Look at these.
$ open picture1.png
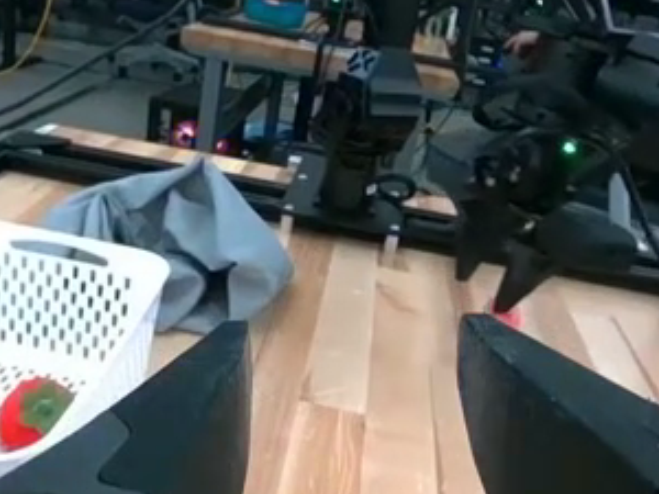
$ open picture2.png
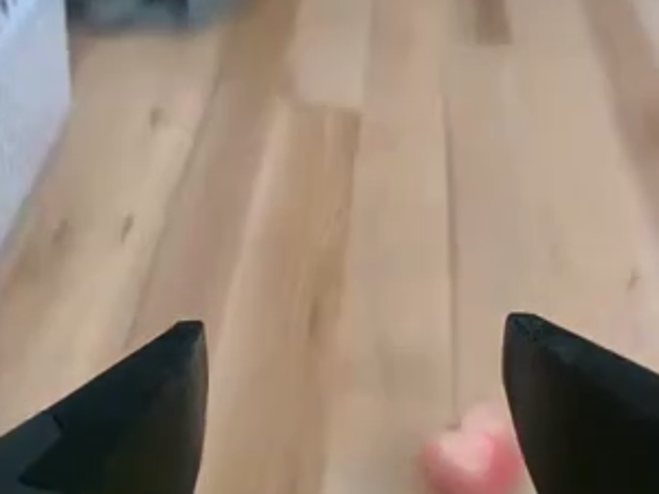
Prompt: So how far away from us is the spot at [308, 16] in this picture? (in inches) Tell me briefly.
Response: It's 17.0 inches away.

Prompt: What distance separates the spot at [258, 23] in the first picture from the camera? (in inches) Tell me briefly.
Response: Its depth is about 86.2 inches.

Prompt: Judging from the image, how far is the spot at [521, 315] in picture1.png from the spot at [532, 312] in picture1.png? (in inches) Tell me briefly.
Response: ~0.6 inches

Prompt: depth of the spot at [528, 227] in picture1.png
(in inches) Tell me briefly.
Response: The camera is 20.5 inches from the spot at [528, 227] in picture1.png.

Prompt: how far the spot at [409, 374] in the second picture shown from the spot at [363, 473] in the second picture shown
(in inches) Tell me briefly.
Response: My estimate is 1.7 inches.

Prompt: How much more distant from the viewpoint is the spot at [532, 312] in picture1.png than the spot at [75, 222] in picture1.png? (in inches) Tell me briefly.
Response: Depth difference is 5.8 inches.

